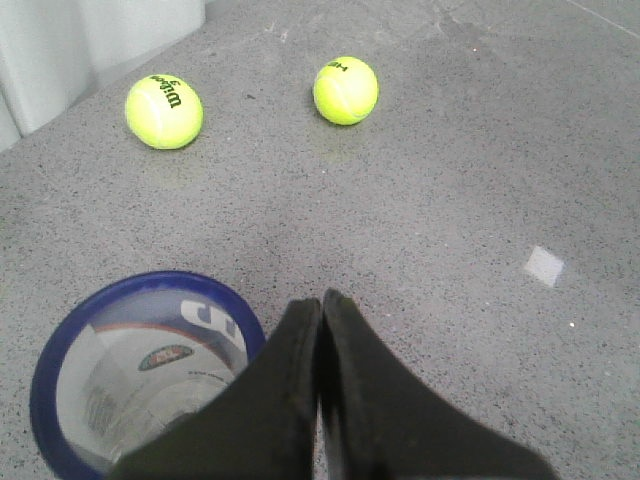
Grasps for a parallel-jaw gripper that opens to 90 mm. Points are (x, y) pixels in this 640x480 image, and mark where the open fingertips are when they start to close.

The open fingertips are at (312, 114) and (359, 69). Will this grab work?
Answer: Yes

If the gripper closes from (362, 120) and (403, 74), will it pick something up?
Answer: No

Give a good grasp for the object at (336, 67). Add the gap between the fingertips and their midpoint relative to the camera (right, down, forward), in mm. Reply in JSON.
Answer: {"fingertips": [[304, 92], [385, 97]], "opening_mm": 85, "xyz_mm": [25, -126, 503]}

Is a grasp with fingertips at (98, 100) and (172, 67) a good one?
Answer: No

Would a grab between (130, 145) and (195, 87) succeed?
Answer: Yes

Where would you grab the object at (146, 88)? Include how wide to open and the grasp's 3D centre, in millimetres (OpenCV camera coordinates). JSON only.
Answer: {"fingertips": [[115, 120], [213, 111]], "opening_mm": 87, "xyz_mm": [-142, -93, 452]}

